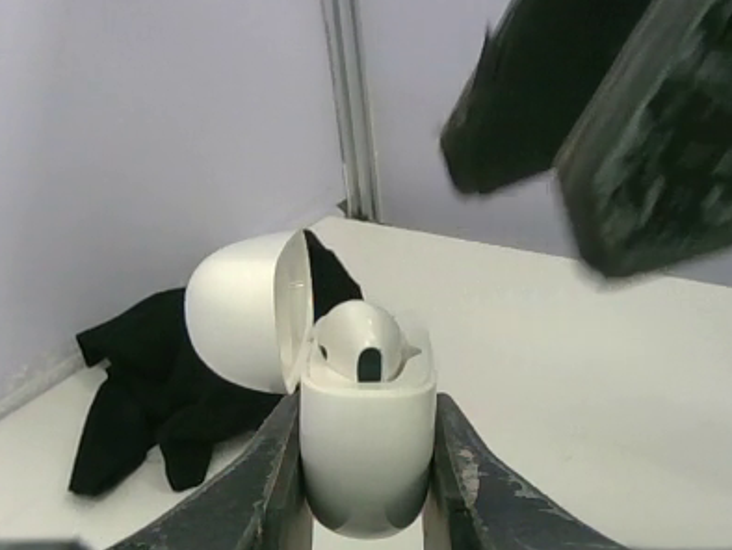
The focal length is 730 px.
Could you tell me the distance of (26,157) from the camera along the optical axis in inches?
24.38

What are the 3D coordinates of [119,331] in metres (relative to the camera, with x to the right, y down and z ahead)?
(-0.218, 0.051, 0.645)

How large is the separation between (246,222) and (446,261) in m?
0.237

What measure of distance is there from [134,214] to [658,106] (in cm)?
70.8

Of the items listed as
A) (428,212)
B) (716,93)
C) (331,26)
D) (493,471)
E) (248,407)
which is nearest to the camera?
(716,93)

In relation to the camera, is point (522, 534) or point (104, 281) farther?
point (104, 281)

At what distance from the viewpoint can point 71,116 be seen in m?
0.646

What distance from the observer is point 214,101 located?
2.555ft

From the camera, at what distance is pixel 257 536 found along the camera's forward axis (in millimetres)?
80

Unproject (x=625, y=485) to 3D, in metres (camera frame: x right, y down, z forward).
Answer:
(0.176, 0.143, 0.480)

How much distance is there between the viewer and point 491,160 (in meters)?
0.127

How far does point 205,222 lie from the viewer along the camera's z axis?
2.620 feet

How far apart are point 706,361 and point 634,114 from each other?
60.0cm

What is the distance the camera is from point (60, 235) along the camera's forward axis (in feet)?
2.153

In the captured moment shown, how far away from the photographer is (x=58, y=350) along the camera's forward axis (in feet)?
2.211

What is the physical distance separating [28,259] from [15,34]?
0.185m

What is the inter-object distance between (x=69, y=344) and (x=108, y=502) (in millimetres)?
212

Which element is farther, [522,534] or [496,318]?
[496,318]

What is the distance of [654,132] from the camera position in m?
0.062

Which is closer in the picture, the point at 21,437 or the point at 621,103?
the point at 621,103

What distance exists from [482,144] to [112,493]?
488 millimetres

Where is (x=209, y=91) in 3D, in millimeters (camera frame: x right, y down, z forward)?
(-164, -191, 772)

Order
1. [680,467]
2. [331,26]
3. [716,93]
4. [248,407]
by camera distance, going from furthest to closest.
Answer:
[331,26]
[248,407]
[680,467]
[716,93]
